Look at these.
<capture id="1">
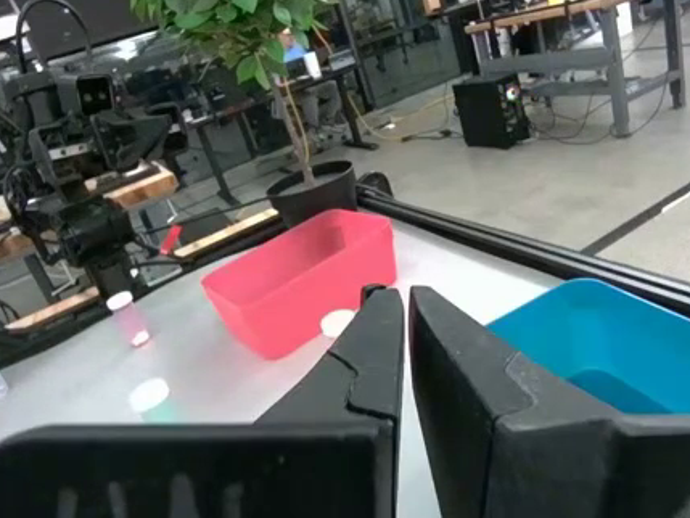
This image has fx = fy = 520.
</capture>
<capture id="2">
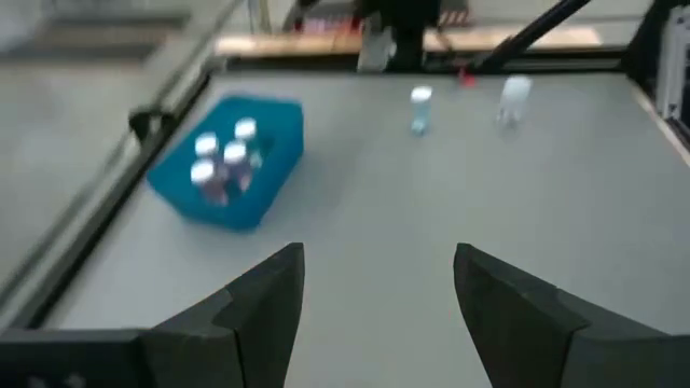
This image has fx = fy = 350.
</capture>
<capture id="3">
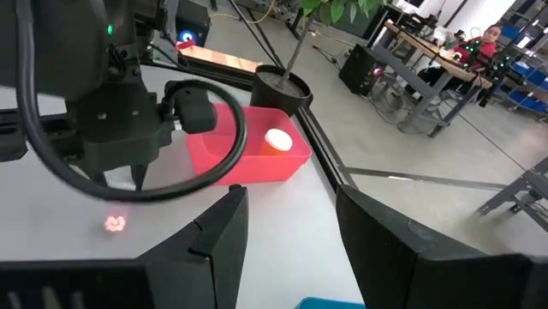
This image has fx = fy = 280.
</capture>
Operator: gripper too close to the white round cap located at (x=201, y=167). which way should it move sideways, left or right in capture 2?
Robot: right
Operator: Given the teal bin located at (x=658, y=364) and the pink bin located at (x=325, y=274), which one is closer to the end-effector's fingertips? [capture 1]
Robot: the teal bin
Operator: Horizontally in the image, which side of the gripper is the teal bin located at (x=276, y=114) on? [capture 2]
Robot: left
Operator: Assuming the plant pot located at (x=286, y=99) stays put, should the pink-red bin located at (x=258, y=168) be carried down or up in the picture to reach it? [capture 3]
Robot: up
